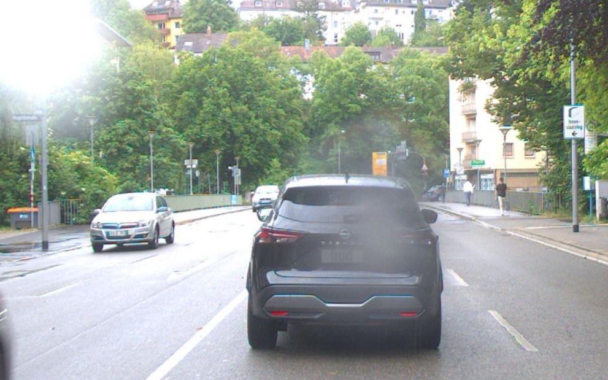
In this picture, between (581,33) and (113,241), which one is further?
(113,241)

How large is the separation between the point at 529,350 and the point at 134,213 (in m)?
19.1

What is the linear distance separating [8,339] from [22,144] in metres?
36.9

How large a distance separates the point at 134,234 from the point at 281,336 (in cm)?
1840

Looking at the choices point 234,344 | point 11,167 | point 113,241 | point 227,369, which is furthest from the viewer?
point 11,167

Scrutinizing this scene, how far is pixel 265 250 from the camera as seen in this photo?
860cm

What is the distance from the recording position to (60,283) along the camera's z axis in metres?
17.4

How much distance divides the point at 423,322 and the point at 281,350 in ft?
4.20

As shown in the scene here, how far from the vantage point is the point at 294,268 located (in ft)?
27.8

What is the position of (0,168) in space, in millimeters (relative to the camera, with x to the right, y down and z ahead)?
(-12291, -831, 41461)

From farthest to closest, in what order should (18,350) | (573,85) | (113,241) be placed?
(573,85) > (113,241) > (18,350)

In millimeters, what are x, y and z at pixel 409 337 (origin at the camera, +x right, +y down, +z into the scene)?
(902, 1210, 8452)

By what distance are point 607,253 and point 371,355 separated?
492 inches

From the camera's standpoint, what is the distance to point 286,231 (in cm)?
855

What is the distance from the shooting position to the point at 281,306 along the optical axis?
849cm

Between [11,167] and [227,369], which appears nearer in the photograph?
[227,369]

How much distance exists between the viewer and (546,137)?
48.4 metres

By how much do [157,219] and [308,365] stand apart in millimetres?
18924

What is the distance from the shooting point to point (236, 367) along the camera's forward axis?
846 centimetres

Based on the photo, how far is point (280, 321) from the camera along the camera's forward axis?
27.9 feet

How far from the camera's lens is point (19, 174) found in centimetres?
4132

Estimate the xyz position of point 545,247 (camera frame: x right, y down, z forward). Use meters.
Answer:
(5.97, 1.34, 24.08)

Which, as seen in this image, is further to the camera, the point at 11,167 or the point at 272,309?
the point at 11,167
